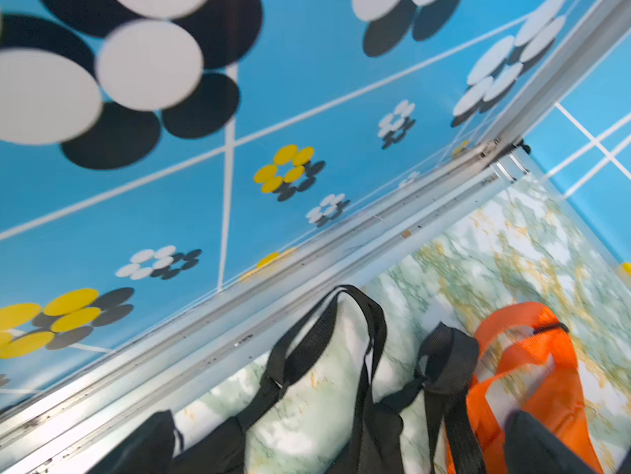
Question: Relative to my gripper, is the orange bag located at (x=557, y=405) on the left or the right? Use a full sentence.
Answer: Relative to my fingers, the orange bag is on my right.

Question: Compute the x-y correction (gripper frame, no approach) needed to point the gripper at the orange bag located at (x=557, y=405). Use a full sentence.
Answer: The sideways and vertical offset from the gripper's axis to the orange bag located at (x=557, y=405) is 206 millimetres to the right and 186 millimetres down.

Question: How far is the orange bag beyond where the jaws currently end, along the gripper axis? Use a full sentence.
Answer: Along where the gripper points, the separation between its tips and the orange bag is 153 millimetres.

